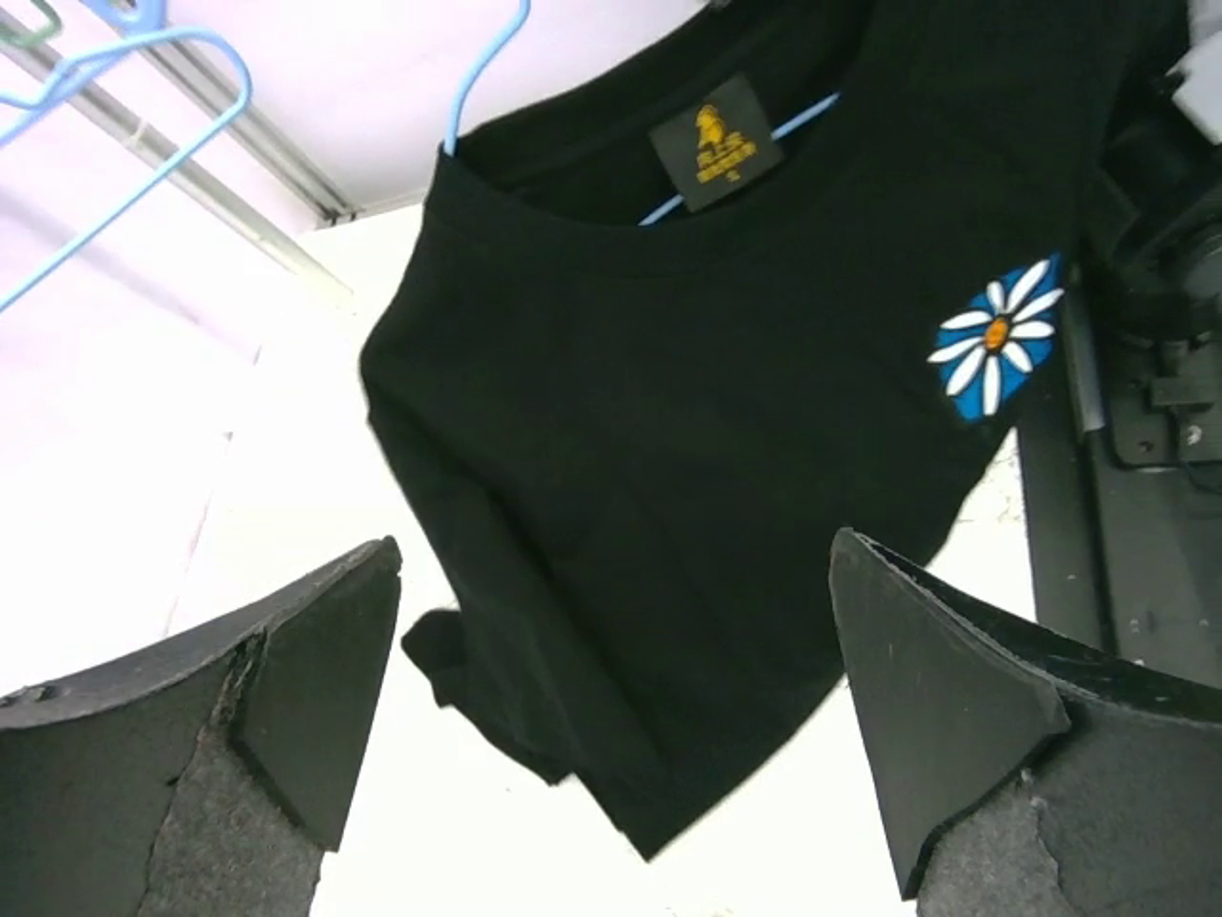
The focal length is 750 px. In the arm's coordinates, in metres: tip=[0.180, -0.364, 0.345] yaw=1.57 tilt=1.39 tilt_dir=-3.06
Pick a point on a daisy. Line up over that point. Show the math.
Daisy: pixel (995, 342)
Where the gripper would land: (871, 747)
Offset right in the image ≈ 0.105 m
Offset up in the image ≈ 0.177 m
Image right, in the arm's axes = (cos(yaw), sin(yaw)) = (cos(1.57), sin(1.57)) = (0.001, 1.000)
Image up, in the arm's axes = (-sin(yaw), cos(yaw)) = (-1.000, 0.001)
Move = offset right × image right + offset up × image up = 0.105 × (0.001, 1.000) + 0.177 × (-1.000, 0.001) = (-0.177, 0.105) m
Goal = tip + move = (0.180, -0.364) + (-0.177, 0.105) = (0.003, -0.259) m
Distance to move = √((-0.177)² + 0.105²) = 0.206 m
Already lined up (within 0.02 m)? 0.206 ≥ 0.02, so no
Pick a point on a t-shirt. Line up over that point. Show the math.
T-shirt: pixel (634, 421)
Where the gripper would land: (871, 747)
Offset right in the image ≈ -0.071 m
Offset up in the image ≈ 0.144 m
Image right, in the arm's axes = (cos(yaw), sin(yaw)) = (cos(1.57), sin(1.57)) = (0.001, 1.000)
Image up, in the arm's axes = (-sin(yaw), cos(yaw)) = (-1.000, 0.001)
Move = offset right × image right + offset up × image up = -0.071 × (0.001, 1.000) + 0.144 × (-1.000, 0.001) = (-0.144, -0.071) m
Goal = tip + move = (0.180, -0.364) + (-0.144, -0.071) = (0.036, -0.435) m
Distance to move = √((-0.144)² + (-0.071)²) = 0.161 m
Already lined up (within 0.02 m)? 0.161 ≥ 0.02, so no
